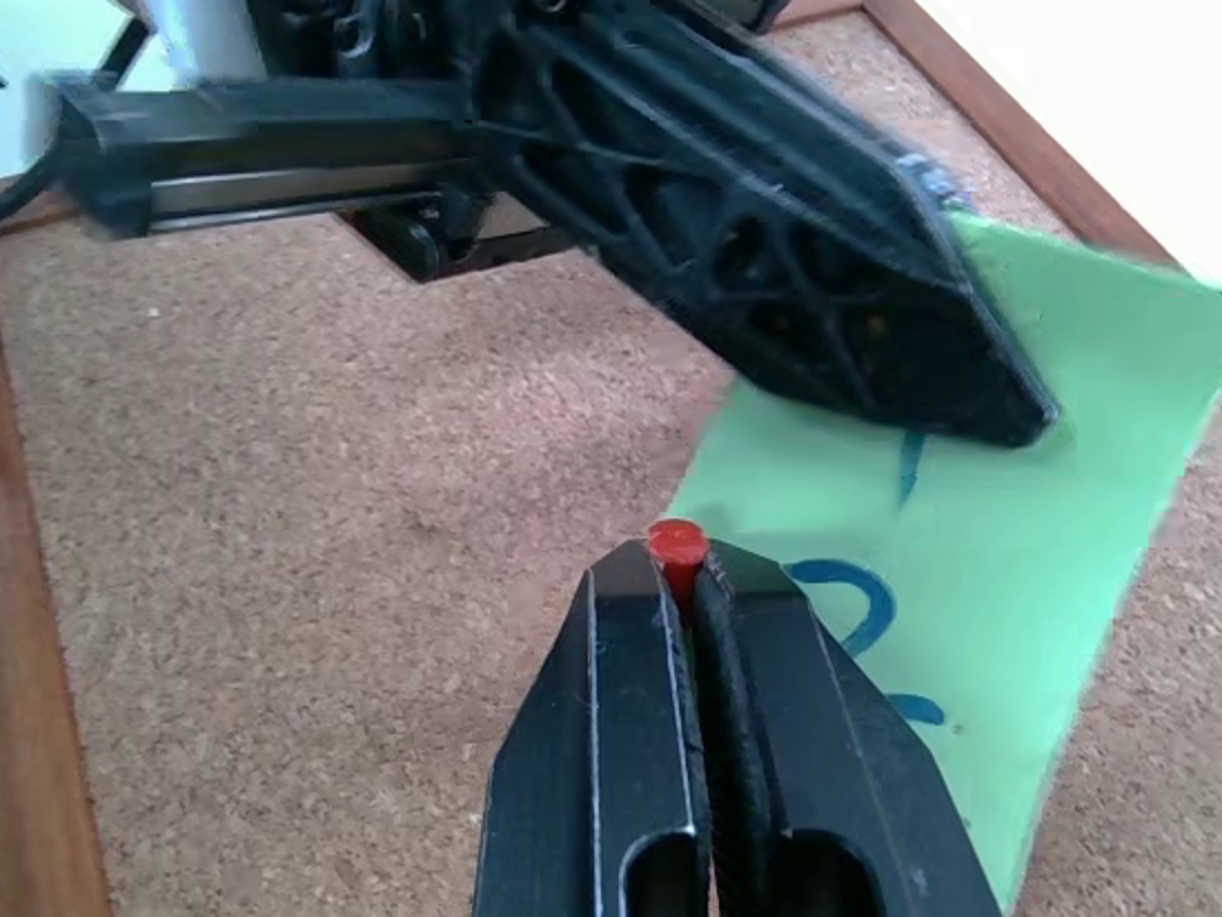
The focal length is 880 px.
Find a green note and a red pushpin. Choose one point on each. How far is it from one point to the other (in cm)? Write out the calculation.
Green note: at (978, 561), depth ≈ 9.8 cm
Red pushpin: at (675, 544), depth ≈ 9.6 cm
Offset across the image ≈ 3.4 cm
Depth offset = 9.8 - 9.6 = 0.2 cm
Total distance = √(offset across the image² + depth offset²) = √(3.4² + 0.2²) = 3.4 cm
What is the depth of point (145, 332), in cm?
20.5
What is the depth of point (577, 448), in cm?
19.5
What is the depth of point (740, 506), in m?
0.110
